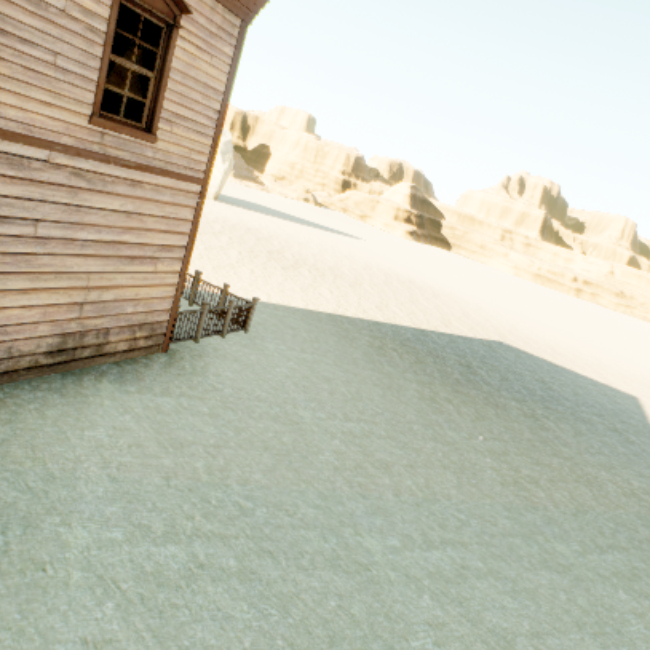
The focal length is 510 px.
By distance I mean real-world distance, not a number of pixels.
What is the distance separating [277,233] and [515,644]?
33760mm

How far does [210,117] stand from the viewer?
9.69 metres

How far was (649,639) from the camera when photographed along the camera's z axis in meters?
6.80

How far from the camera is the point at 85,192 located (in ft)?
26.5

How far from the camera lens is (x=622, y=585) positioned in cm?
787

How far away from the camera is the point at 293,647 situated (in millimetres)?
5108

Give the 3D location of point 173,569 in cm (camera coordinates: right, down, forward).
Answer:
(-165, 269, 563)

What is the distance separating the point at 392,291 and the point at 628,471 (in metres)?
17.8

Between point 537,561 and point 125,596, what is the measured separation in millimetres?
6078

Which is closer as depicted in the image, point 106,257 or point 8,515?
point 8,515

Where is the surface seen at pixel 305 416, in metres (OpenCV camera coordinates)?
(-0.36, 1.84, 10.28)

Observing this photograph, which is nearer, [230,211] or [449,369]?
[449,369]

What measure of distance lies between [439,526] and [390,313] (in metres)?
15.5

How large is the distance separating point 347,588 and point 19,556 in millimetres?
3547

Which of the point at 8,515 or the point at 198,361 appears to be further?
the point at 198,361

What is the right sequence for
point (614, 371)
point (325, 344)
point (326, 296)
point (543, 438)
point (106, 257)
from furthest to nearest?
point (614, 371) > point (326, 296) > point (325, 344) > point (543, 438) > point (106, 257)

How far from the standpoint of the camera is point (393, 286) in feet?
102

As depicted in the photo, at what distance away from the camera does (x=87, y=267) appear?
8.63m

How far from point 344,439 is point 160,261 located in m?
4.93

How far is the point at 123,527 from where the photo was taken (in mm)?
6009

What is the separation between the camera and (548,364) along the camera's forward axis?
2330 centimetres

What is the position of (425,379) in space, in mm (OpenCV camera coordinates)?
(3056, 1645, 15169)

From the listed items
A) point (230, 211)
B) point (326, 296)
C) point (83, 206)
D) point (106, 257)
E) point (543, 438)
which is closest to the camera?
point (83, 206)
